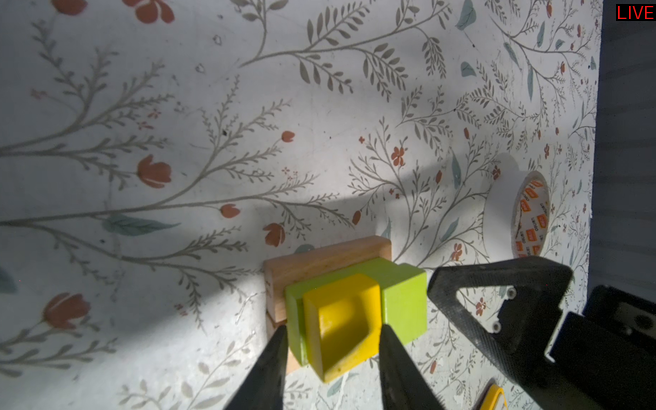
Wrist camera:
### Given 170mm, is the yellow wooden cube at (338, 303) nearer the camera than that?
yes

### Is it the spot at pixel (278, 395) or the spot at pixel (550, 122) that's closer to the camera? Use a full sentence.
Comparing the spot at pixel (278, 395) and the spot at pixel (550, 122), the smaller distance from the camera belongs to the spot at pixel (278, 395).

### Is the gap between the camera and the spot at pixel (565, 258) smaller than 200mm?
no

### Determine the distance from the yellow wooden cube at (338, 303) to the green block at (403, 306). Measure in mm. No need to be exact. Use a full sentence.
The estimated distance from the green block at (403, 306) to the yellow wooden cube at (338, 303) is 37mm.

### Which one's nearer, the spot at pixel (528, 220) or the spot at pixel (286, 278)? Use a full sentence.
In the comparison between the spot at pixel (528, 220) and the spot at pixel (286, 278), the closer to the camera is the spot at pixel (286, 278).

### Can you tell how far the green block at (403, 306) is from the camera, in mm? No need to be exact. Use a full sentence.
The camera sees the green block at (403, 306) at a depth of 112mm.

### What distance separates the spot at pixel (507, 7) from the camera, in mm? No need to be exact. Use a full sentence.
The spot at pixel (507, 7) has a depth from the camera of 223mm.

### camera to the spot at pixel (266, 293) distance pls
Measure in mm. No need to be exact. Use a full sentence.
As far as I can tell, the spot at pixel (266, 293) is 124mm from the camera.

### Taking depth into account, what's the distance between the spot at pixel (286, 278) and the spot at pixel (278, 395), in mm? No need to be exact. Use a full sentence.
The spot at pixel (286, 278) and the spot at pixel (278, 395) sit about 42mm from each other.

